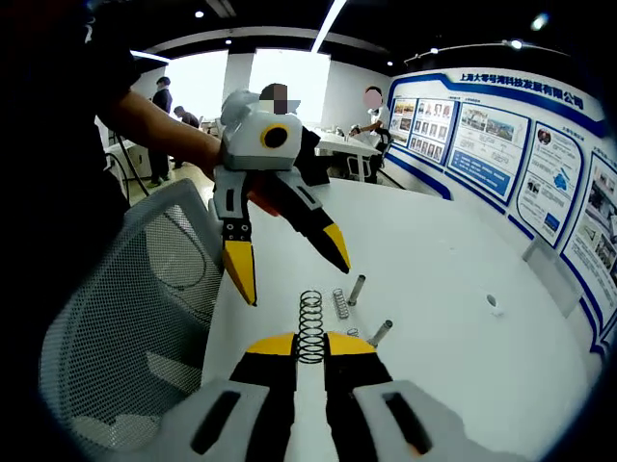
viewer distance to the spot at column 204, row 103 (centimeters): 334.5
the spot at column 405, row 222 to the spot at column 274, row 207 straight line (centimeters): 49.8
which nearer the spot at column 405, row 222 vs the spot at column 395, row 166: spot at column 405, row 222
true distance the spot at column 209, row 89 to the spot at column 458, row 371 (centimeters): 525.9
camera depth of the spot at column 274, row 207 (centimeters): 23.1
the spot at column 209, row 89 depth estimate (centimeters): 318.4
